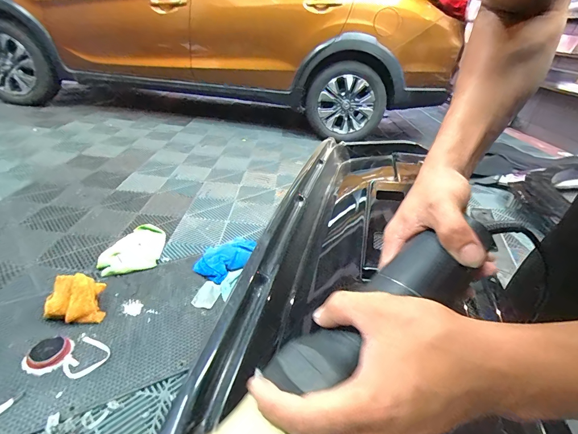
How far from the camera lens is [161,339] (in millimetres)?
859

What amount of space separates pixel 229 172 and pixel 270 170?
0.250 metres

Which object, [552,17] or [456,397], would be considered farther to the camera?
[552,17]

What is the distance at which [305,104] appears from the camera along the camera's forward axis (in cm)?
226.7

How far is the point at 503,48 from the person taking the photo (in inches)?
13.15

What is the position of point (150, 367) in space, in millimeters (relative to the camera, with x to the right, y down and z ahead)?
(-341, 370, 789)

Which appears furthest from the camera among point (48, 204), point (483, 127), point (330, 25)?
point (330, 25)

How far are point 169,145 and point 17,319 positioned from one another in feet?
4.250

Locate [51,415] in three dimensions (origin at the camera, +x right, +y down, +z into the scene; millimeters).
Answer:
(-498, 416, 673)

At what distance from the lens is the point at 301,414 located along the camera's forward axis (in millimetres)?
178

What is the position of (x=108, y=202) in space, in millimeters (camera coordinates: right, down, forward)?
(-762, -61, 1356)

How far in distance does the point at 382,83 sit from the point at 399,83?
0.112 metres

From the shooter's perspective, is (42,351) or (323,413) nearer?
(323,413)

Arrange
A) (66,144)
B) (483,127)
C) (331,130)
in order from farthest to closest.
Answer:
(331,130) > (66,144) > (483,127)

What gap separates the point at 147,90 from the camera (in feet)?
7.597

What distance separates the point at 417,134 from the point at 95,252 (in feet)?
7.430

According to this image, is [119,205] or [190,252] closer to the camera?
[190,252]

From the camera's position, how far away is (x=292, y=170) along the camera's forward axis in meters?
1.971

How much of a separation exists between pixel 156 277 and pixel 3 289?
1.362 feet

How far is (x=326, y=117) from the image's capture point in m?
2.330

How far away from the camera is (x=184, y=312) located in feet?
3.088

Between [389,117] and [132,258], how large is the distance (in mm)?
2105

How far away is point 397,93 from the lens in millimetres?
2291
